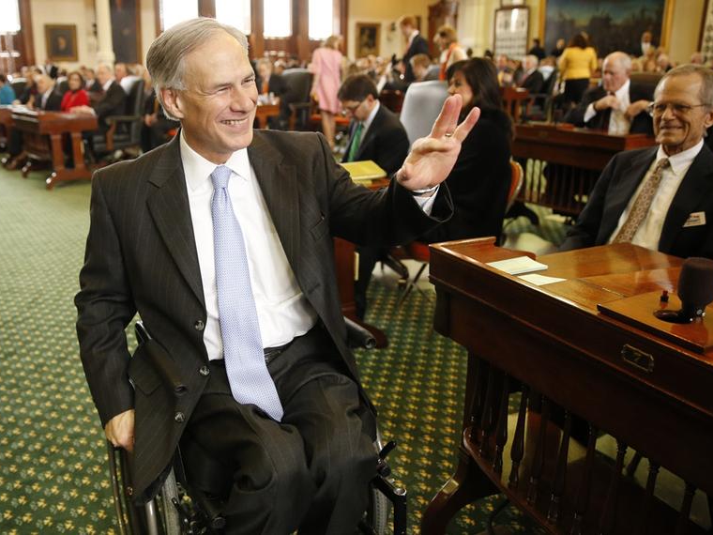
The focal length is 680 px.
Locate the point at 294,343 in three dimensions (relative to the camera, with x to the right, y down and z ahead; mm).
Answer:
(-156, 189, 1705)

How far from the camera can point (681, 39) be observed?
46.4 ft

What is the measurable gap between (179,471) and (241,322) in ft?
1.18

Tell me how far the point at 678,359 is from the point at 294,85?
9241 mm

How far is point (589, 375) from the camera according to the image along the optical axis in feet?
4.56

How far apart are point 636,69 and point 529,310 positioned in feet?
41.6

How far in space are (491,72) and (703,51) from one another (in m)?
12.5

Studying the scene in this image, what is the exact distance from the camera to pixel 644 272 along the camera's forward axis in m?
1.73

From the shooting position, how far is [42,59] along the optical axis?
18102 millimetres

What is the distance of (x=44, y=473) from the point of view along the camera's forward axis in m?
2.38

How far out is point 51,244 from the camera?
17.6 feet

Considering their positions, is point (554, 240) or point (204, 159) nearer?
point (204, 159)

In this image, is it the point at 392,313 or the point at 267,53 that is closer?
the point at 392,313

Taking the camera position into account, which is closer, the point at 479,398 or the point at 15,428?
the point at 479,398

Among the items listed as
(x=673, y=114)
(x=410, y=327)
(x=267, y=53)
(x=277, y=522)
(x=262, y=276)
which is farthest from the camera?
(x=267, y=53)

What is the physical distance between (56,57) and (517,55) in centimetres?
1218

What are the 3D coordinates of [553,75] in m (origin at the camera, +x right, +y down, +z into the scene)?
(3.50, -3.40, 11.95)

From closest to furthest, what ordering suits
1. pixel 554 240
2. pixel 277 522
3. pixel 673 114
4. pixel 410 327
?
pixel 277 522 → pixel 673 114 → pixel 410 327 → pixel 554 240

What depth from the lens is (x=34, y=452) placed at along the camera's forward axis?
2.51 metres

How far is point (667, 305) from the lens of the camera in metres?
1.31

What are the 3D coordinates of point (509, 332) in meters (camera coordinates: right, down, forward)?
(0.37, 0.16, 1.61)

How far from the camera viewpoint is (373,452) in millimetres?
1492

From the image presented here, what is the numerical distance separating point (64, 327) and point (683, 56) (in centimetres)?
1428
